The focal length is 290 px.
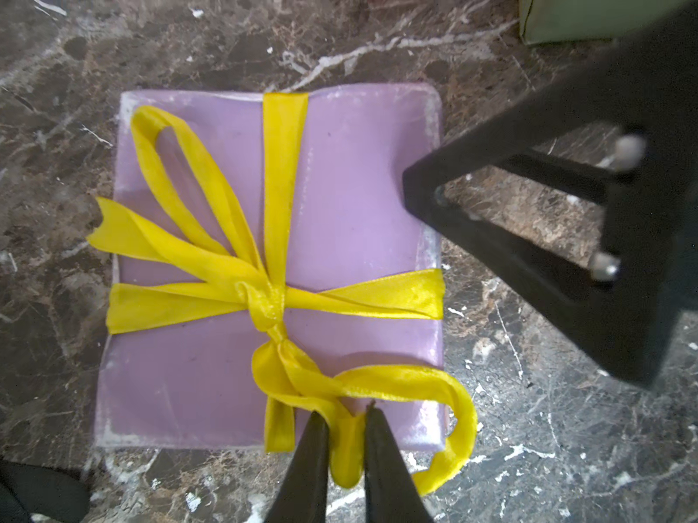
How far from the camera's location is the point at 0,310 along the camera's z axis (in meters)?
0.185

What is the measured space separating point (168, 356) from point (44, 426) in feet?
0.515

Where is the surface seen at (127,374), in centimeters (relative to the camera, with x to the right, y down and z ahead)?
(-8.2, 3.9, 10.7)

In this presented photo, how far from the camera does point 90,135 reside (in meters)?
0.194

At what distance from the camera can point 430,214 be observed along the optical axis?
0.102 m

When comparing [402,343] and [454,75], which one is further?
[454,75]

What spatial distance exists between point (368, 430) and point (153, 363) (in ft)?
0.268

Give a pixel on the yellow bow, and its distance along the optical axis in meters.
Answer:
(265, 299), 0.098 meters

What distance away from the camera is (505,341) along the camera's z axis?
0.184 metres

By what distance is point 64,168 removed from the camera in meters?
0.192

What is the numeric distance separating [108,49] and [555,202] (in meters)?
0.314

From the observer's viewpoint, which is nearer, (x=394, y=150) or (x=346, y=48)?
(x=394, y=150)

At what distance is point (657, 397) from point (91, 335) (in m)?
0.355

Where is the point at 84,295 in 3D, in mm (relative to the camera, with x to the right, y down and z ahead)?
(-170, 20, 186)

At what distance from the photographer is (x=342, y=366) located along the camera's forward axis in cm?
10.5

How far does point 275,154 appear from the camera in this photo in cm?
11.2

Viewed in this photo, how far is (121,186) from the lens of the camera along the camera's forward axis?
0.361 ft

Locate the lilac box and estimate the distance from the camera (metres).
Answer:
(339,181), 0.111 metres
